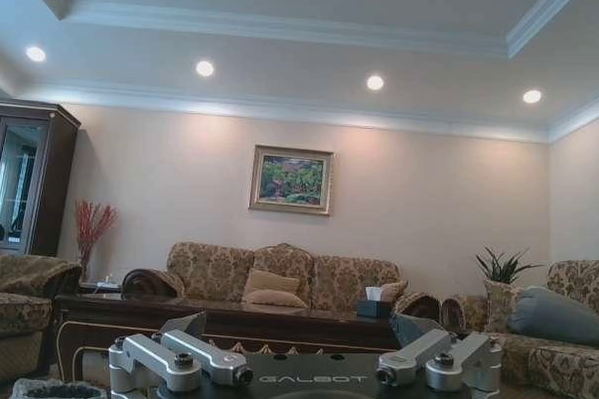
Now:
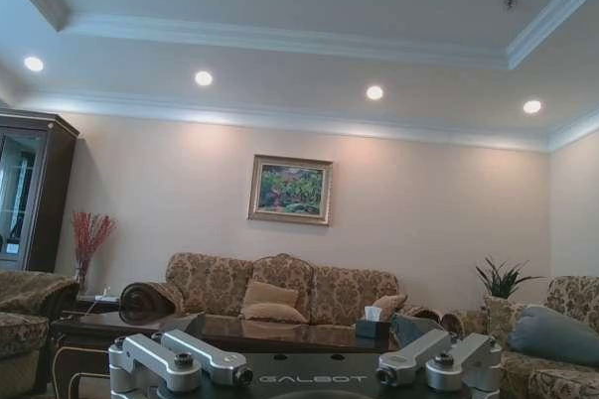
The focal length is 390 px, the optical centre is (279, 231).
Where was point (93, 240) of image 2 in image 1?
[95, 230]
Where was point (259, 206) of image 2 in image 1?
[260, 197]
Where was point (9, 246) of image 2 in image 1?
[11, 238]
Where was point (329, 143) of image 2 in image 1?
[330, 134]
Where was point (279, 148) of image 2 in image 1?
[280, 139]
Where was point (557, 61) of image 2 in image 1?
[557, 48]
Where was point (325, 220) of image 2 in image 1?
[325, 210]
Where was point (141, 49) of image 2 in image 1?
[143, 38]
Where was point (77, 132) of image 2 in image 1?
[79, 123]
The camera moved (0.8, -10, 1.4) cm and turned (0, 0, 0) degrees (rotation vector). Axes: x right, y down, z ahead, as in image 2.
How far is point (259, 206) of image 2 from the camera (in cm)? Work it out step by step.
Match in image 1: (260, 197)
Lens distortion: small
With the camera's turn undone = (260, 197) rotated by (0, 0, 0) degrees = (260, 197)
Shift in y = 197 - 206 = -9 px, too small to triangulate
Estimated depth ≈ 382.3 cm
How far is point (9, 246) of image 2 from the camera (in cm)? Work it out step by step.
Match in image 1: (11, 238)
Lens distortion: small
With the camera's turn undone = (11, 238) rotated by (0, 0, 0) degrees = (11, 238)
Shift in y = 238 - 246 = -8 px, too small to triangulate
Estimated depth ≈ 338.7 cm
